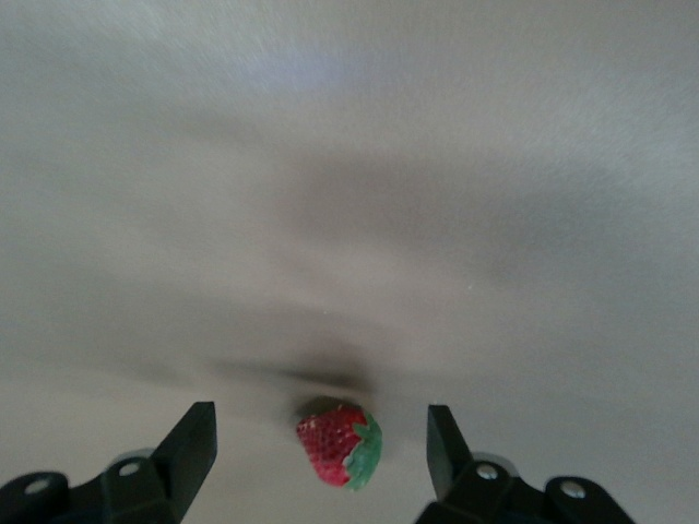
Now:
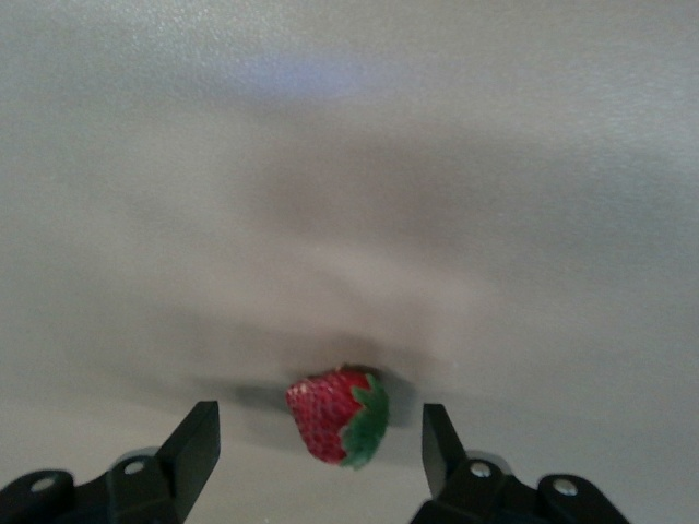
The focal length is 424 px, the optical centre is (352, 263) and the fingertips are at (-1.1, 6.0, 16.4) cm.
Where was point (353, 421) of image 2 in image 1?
[354, 451]
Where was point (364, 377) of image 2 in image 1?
[362, 414]
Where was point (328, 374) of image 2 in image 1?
[332, 411]
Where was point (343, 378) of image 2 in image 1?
[345, 416]
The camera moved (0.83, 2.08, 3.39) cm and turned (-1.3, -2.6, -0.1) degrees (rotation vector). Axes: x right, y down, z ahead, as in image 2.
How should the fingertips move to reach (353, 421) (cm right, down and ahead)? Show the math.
Match in image 1: (354, 451)
Lens distortion: small
Corrected for the turn = (354, 451) rotated by (1.3, 2.6, 0.1) degrees = (373, 440)
Disparity in x = 373 - 353 = 20 px
Pixels from centre = 373 - 352 = 21 px
Depth = (focal length · move right - pixels from centre · move ahead) / disparity = (424 · 0.83 - 21 · 3.39) / 20 = (351.92 - 71.19) / 20 = 280.73 / 20 = 14.0 cm
Right of the camera = (x - centre x) · depth / focal length = (353 - 352) · 14.0 / 424 = 0.0 cm
Down from the camera = (y - centre y) · depth / focal length = (421 - 263) · 14.0 / 424 = 5.2 cm
From the fingertips = (right, down, depth) - fingertips = (0.0, 5.2, 14.0) - (-1.1, 6.0, 16.4) = (1.1, -0.8, -2.4) cm
Would the fingertips close on that exact spot? yes
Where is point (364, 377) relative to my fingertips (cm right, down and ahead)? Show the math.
Match in image 1: (362, 414)
Lens distortion: small
Corrected for the turn = (362, 414) rotated by (1.3, 2.6, 0.1) degrees = (381, 404)
Disparity in y = 404 - 377 = 27 px
Pixels from centre = 404 - 263 = 141 px
Depth = (focal length · move down - pixels from centre · move ahead) / disparity = (424 · 2.08 - 141 · 3.39) / 27 = (881.92 - 477.99) / 27 = 403.93 / 27 = 15.0 cm
Right of the camera = (x - centre x) · depth / focal length = (364 - 352) · 15.0 / 424 = 0.4 cm
Down from the camera = (y - centre y) · depth / focal length = (377 - 263) · 15.0 / 424 = 4.0 cm
From the fingertips = (right, down, depth) - fingertips = (0.4, 4.0, 15.0) - (-1.1, 6.0, 16.4) = (1.5, -2.0, -1.4) cm
Would the fingertips close on that exact spot? no
